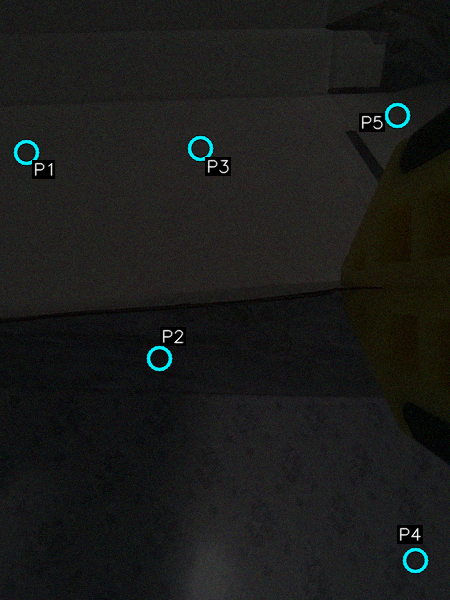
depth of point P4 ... 47.2 centimeters.
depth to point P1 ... 15.6 centimeters.
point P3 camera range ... 15.0 centimeters.
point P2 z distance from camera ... 42.1 centimeters.
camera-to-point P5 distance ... 16.8 centimeters.
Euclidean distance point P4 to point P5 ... 54.9 centimeters.
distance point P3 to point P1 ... 7.5 centimeters.
